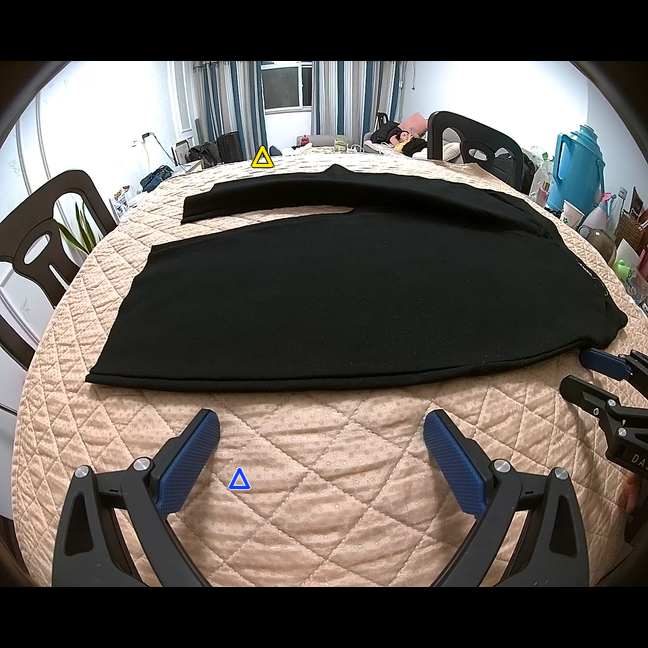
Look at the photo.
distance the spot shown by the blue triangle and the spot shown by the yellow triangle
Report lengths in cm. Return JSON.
{"result_cm": 425.2}
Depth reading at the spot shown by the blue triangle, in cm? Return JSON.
{"result_cm": 9.4}
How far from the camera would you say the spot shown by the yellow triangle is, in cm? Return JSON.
{"result_cm": 305.0}
